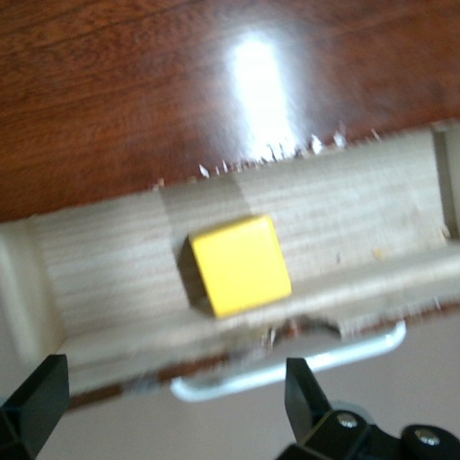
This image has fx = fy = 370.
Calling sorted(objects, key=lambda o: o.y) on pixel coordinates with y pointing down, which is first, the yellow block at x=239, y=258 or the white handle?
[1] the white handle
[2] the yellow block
2
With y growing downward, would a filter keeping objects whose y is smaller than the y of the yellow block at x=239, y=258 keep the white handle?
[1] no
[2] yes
1
